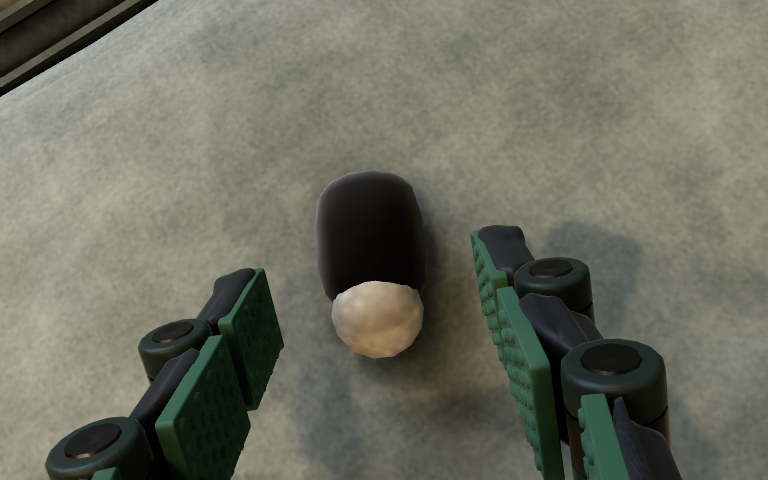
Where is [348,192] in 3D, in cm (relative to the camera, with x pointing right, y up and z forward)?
(-1.0, 1.4, 20.4)

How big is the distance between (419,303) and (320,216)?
40 mm

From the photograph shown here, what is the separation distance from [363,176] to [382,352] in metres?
0.052

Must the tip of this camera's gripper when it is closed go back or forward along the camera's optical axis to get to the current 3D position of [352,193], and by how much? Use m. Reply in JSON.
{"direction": "forward", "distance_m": 0.034}

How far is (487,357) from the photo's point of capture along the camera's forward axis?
8.42 inches

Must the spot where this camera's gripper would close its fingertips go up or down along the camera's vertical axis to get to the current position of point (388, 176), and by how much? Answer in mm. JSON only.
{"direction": "up", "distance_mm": 39}

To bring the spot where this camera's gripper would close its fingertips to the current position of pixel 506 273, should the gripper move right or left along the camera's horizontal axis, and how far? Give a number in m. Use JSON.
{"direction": "right", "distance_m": 0.030}

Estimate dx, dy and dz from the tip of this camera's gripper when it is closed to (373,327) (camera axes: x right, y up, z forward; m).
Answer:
(0.000, -0.004, 0.024)

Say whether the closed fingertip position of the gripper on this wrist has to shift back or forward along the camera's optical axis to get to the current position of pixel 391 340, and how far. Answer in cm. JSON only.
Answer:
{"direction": "forward", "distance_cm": 2.6}

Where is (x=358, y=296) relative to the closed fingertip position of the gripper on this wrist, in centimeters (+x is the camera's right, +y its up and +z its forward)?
(-0.4, 0.4, 2.6)

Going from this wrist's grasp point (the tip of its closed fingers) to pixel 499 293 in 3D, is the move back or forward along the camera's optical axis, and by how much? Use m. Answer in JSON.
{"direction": "back", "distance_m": 0.027}

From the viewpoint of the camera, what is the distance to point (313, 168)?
23.7cm

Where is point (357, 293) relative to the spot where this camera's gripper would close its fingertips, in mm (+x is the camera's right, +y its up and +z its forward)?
(-5, 5, 27)

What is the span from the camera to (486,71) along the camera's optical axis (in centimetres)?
23.9

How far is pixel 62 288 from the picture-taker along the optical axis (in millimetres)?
237

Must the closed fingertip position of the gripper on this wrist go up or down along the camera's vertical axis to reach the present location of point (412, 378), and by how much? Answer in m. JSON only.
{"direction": "down", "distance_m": 0.023}

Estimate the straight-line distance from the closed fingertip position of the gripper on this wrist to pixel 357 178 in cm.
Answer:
5.4

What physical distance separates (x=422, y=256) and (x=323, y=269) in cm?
3.0

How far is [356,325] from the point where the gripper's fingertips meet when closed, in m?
0.026

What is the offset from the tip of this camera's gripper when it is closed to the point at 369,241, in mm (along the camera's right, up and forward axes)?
(-1, 20, 29)
